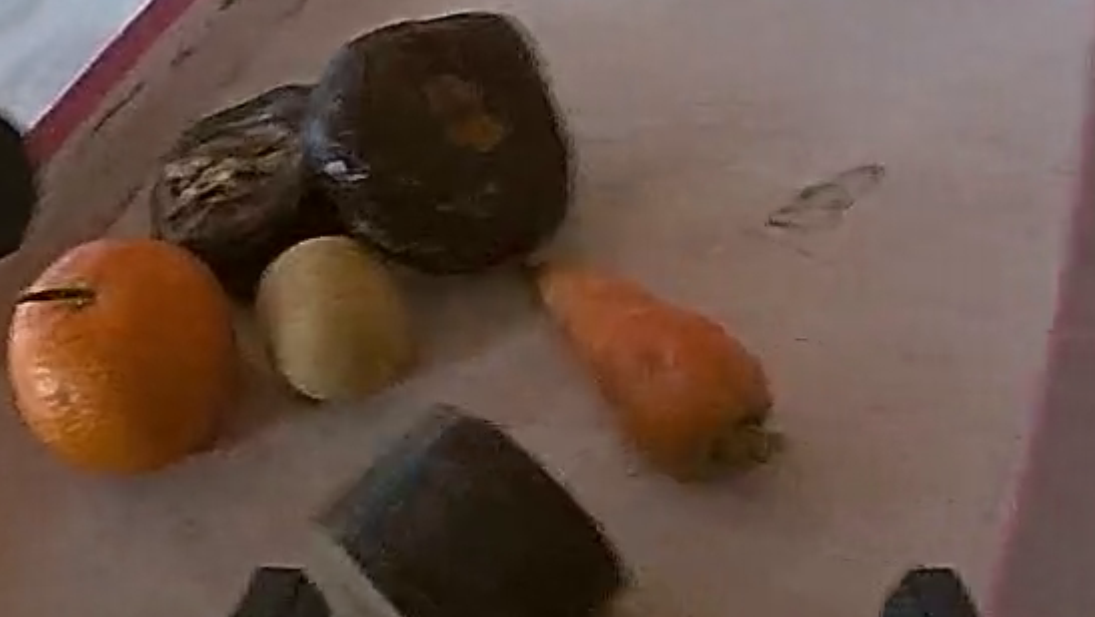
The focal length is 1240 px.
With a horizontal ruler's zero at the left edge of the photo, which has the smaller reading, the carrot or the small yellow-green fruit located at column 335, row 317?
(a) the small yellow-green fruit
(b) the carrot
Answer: (a) the small yellow-green fruit
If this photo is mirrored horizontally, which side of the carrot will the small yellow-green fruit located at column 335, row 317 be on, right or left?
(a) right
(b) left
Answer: (a) right
